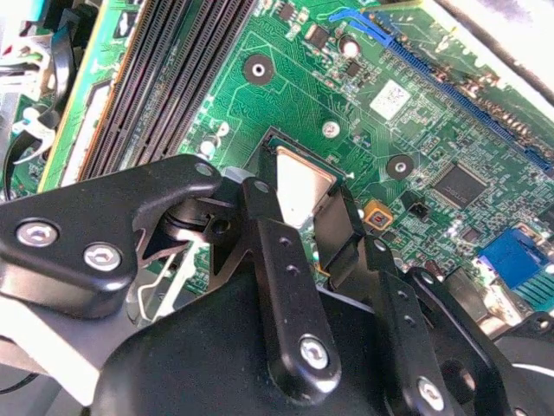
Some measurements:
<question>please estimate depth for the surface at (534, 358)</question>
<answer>Depth: 12.5cm.</answer>
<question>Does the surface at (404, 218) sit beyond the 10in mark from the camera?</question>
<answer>no</answer>
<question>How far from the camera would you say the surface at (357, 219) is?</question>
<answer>Roughly 13.5cm from the viewpoint.</answer>
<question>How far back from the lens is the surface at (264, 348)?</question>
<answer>Depth: 6.6cm.</answer>
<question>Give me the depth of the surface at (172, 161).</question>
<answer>The surface at (172, 161) sits about 10.1cm away.</answer>
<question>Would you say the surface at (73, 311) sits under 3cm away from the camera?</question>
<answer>no</answer>
